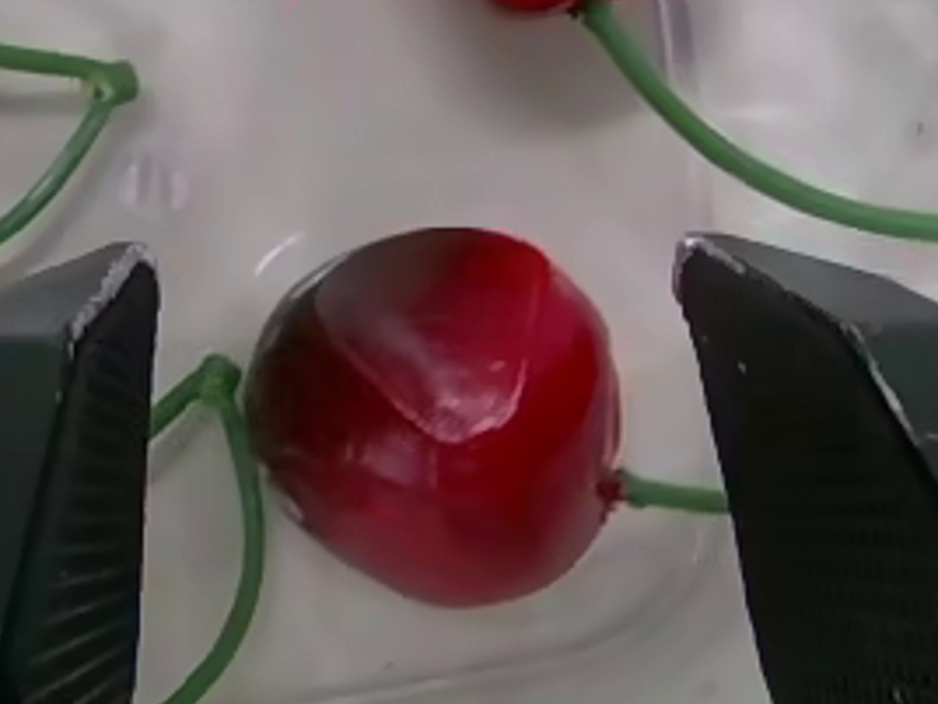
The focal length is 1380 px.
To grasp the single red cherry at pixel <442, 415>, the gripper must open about 3 cm.
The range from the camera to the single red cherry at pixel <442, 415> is 10 cm.
